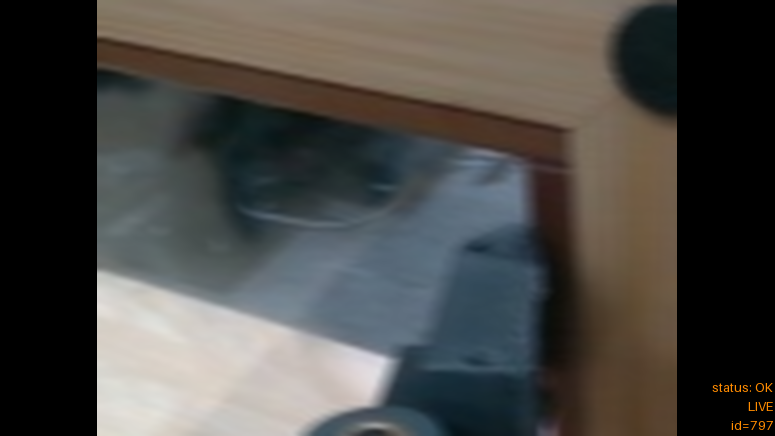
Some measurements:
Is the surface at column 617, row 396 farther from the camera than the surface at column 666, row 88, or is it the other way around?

In terms of distance to the camera, between the surface at column 617, row 396 and the surface at column 666, row 88 the larger belongs to the surface at column 617, row 396.

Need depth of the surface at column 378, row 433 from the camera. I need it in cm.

The camera sees the surface at column 378, row 433 at a depth of 7.2 cm.

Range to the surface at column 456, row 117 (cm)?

The surface at column 456, row 117 is at a depth of 9.1 cm.

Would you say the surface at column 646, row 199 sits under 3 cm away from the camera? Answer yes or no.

no

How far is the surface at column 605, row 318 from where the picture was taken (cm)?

As far as I can tell, the surface at column 605, row 318 is 9.3 cm from the camera.

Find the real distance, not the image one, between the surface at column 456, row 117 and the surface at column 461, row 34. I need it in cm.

The estimated distance from the surface at column 461, row 34 to the surface at column 456, row 117 is 0.9 cm.

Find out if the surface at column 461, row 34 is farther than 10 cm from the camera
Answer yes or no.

no

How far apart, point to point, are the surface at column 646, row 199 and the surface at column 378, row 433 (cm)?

A string stretched from the surface at column 646, row 199 to the surface at column 378, row 433 would measure 3.4 cm.

